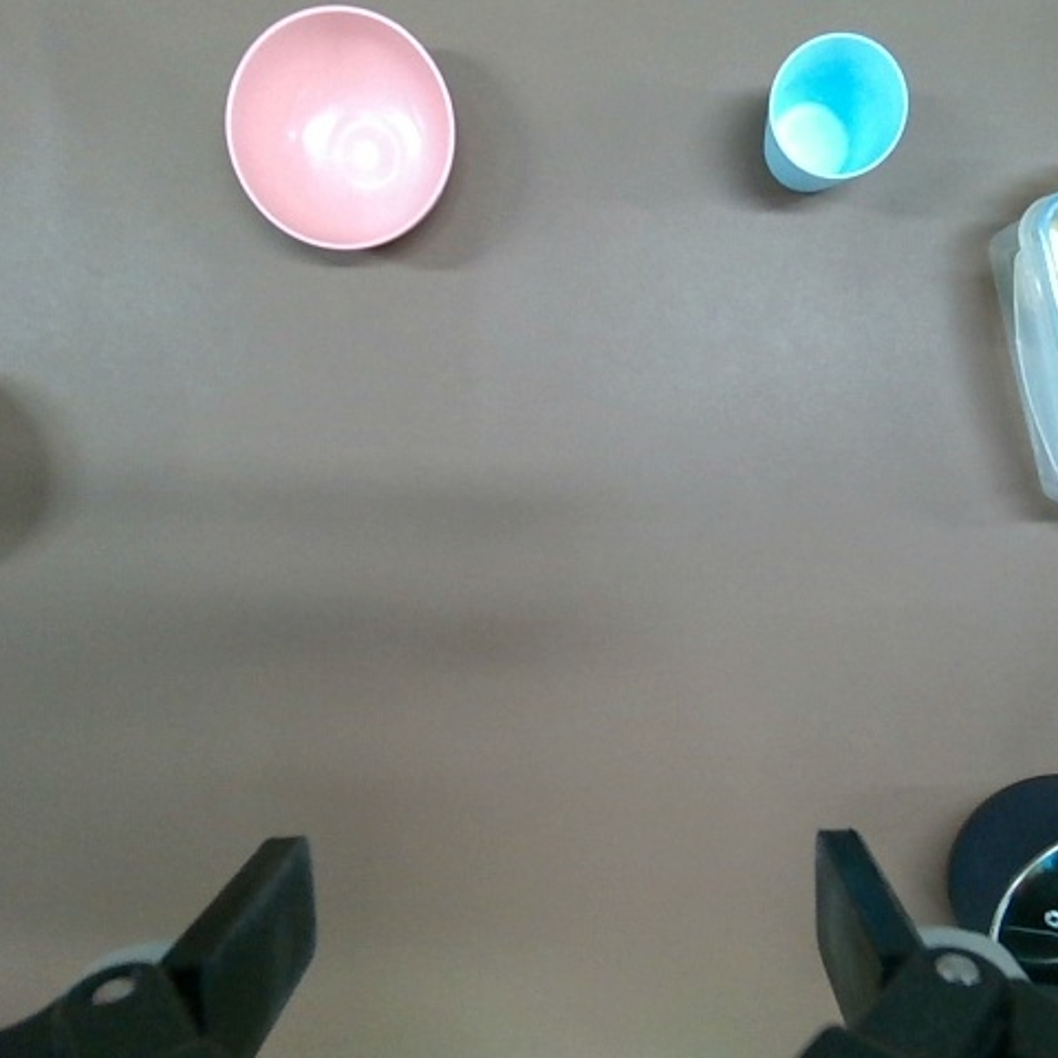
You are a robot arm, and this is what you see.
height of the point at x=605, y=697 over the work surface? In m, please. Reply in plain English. Its height is 0.000 metres.
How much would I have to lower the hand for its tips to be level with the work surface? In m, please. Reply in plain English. The drop is 0.427 metres.
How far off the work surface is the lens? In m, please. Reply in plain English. It's 0.578 metres up.
